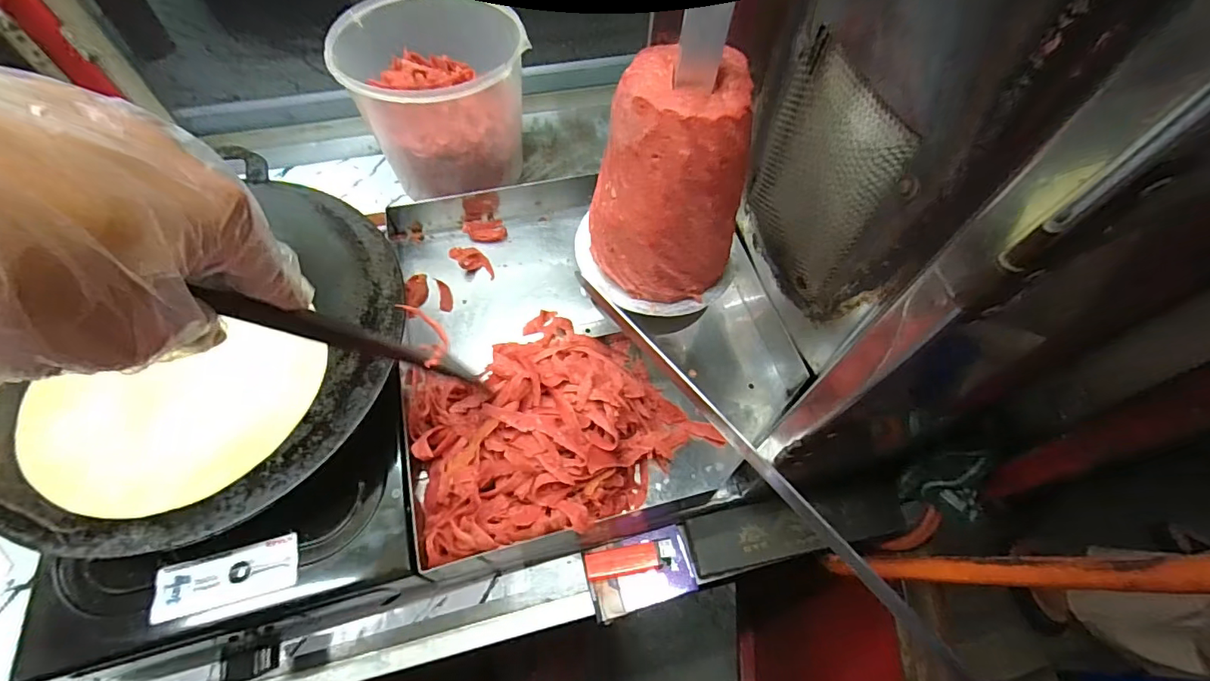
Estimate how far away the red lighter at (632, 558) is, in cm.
46.0
